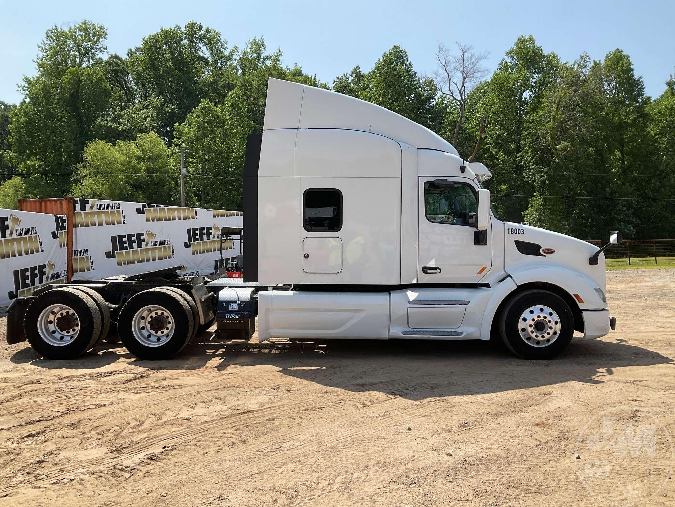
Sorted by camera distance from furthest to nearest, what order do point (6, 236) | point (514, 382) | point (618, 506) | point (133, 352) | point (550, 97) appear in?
point (550, 97)
point (6, 236)
point (133, 352)
point (514, 382)
point (618, 506)

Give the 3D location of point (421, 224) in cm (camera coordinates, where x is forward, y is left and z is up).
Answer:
(759, -125, 43)

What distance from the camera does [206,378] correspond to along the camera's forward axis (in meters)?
6.90

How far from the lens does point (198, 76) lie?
76.5m

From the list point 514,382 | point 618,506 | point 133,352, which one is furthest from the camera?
point 133,352

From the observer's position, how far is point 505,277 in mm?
7648

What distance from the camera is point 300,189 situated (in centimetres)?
753

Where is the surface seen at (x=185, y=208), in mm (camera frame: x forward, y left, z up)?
(22188, 6596, 1936)

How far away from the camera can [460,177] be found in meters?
7.61

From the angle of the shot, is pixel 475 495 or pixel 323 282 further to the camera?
pixel 323 282

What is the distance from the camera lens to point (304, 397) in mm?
6070

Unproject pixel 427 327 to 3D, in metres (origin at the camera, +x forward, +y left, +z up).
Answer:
(7.55, -1.33, -1.09)

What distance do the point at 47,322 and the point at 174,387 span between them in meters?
2.83

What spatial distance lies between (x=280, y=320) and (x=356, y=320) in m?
1.11

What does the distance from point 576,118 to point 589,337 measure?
42314 mm

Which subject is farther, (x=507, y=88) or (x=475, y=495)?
(x=507, y=88)

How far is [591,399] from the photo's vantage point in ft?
19.3

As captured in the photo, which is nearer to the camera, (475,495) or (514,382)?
(475,495)

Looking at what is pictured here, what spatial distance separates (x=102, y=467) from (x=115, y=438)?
63 cm

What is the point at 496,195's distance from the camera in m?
48.8

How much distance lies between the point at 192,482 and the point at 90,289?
5.00 meters

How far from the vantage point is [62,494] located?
391cm

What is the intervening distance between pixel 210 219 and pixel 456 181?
59.2 feet
